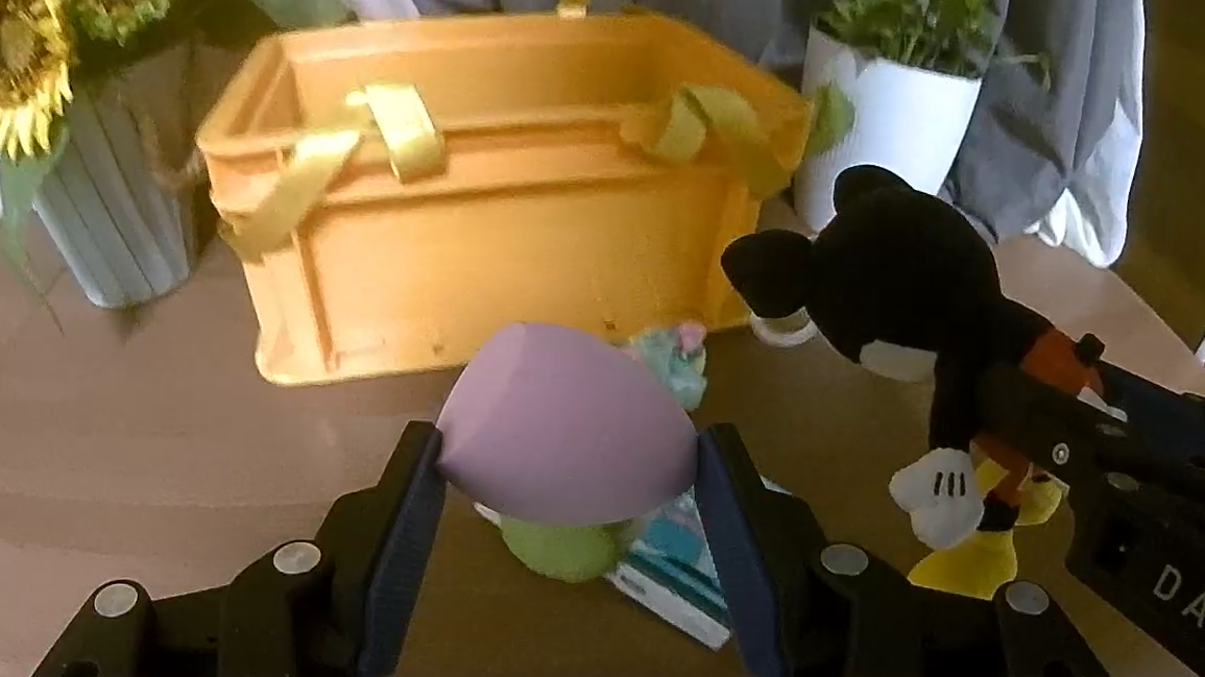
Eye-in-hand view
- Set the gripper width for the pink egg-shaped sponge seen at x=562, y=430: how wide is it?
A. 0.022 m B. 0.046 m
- B
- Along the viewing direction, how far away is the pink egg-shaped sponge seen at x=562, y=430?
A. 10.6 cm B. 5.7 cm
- A
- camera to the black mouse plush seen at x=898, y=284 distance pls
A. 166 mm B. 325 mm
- A
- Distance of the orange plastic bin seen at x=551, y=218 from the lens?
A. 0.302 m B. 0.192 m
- A
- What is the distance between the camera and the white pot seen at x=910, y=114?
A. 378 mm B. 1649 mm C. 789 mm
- A
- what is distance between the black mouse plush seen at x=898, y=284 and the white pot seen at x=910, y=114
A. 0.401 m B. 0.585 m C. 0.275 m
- C
